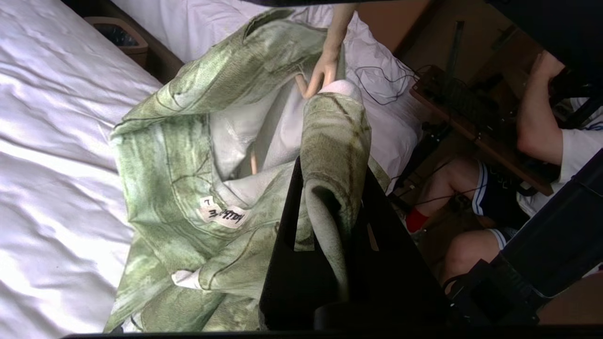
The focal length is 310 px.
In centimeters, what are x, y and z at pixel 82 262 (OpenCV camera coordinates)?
(-27.3, 11.4, 37.1)

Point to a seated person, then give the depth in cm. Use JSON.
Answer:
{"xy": [542, 117], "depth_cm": 86.5}

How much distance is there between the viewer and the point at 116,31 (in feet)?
4.173

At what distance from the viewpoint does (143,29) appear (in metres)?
1.310

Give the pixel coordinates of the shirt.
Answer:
(188, 141)

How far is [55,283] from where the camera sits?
0.344m

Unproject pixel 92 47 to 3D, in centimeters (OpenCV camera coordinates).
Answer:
(-45.5, -26.8, 64.9)

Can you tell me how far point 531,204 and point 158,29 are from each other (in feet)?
5.257

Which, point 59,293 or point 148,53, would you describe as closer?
point 59,293

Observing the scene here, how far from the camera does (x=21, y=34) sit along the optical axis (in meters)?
0.576

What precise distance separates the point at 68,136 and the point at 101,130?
0.048 metres

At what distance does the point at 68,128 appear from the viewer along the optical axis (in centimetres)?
48.4

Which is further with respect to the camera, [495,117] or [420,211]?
[420,211]

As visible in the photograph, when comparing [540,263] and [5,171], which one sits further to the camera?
[5,171]

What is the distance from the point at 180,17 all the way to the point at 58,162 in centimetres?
93.4

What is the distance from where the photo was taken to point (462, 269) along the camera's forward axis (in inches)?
38.93

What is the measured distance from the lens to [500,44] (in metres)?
3.561

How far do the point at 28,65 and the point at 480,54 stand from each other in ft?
14.285

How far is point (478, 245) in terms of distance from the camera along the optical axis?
0.992 m
